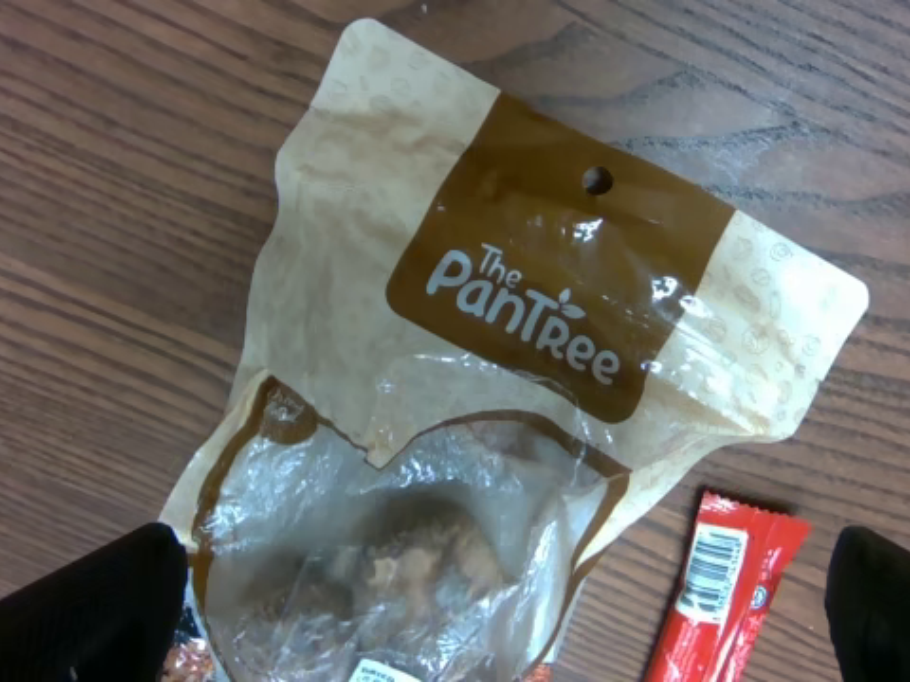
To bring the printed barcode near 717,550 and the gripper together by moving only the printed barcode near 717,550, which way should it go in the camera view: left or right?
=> left
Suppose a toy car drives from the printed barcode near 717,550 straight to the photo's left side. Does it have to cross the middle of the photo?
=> yes
